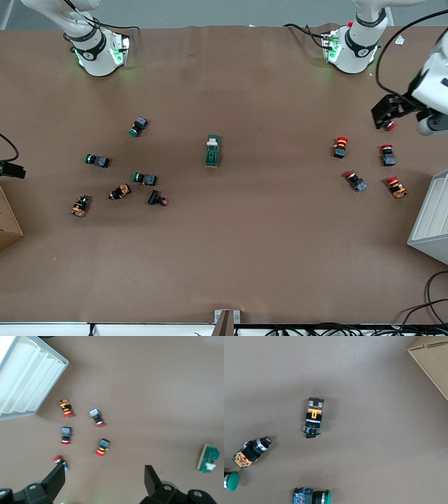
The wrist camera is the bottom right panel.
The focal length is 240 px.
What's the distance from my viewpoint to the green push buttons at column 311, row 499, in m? ~0.491 m
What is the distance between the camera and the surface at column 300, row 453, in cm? ~49.8 cm
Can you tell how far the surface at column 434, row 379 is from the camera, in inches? ~18.0 in
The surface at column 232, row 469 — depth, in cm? ~50.3 cm
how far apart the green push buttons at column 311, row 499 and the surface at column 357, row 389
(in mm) ~242 mm
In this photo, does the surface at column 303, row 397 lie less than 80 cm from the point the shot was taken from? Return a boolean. true
